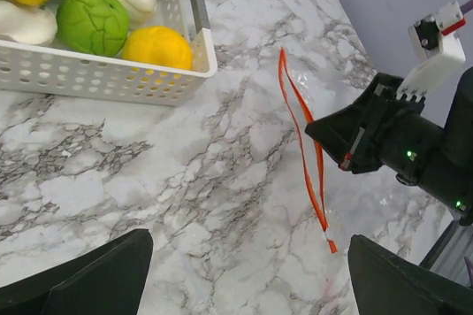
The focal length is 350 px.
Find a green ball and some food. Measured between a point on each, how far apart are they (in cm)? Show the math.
Green ball: at (93, 20), depth ≈ 33.5 cm
Food: at (159, 45), depth ≈ 36.5 cm
Gap in the image plane ≈ 5.8 cm
Depth gap = 36.5 - 33.5 = 3.0 cm
Total distance = √(gap in the image plane² + depth gap²) = √(5.8² + 3.0²) = 6.5 cm
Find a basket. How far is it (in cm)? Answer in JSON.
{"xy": [12, 66], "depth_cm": 29.7}
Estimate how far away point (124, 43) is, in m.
0.370
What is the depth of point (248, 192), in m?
0.466
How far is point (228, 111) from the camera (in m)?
0.485
